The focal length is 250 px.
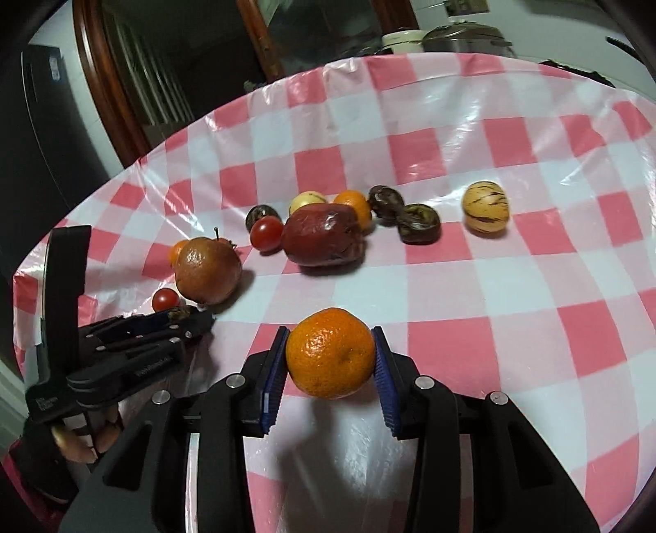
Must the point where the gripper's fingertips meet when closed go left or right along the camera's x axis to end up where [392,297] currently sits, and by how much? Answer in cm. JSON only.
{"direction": "right", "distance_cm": 4.4}

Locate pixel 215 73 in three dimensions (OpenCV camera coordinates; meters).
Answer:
(-1.393, -2.413, 2.115)

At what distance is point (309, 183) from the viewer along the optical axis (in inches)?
10.66

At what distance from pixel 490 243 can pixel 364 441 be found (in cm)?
18.1

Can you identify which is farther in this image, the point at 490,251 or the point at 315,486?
the point at 490,251

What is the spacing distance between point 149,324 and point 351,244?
19.9cm

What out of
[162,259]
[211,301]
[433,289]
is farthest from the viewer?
[162,259]

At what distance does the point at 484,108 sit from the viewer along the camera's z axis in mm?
189

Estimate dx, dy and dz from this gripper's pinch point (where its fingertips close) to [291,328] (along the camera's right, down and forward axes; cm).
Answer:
(-3.0, 0.6, 5.4)

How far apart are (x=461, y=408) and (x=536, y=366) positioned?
0.088 m

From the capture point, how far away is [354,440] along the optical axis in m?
0.113

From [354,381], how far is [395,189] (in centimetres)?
21.1

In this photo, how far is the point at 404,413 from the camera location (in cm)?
6.5

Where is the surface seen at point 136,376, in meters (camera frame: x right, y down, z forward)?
(-0.114, 0.062, 0.107)

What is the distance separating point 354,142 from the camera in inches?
9.55

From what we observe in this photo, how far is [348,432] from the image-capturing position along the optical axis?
0.118m

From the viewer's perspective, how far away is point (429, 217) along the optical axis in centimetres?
19.9

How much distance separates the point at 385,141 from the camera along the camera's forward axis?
0.770ft

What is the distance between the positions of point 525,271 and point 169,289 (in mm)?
335

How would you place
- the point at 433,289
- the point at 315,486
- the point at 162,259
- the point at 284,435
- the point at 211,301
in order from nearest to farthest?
the point at 315,486
the point at 284,435
the point at 433,289
the point at 211,301
the point at 162,259

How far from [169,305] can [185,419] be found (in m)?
0.203

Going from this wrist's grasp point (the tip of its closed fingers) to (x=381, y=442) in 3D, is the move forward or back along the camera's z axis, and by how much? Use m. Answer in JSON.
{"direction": "back", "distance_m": 0.021}

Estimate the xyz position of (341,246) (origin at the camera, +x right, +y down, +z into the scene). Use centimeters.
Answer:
(0.9, -1.9, 18.8)

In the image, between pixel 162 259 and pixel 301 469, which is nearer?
pixel 301 469

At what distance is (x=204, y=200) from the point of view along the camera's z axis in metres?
0.310

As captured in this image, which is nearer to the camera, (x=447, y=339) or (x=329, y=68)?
(x=447, y=339)

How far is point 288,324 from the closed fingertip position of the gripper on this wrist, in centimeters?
6.6
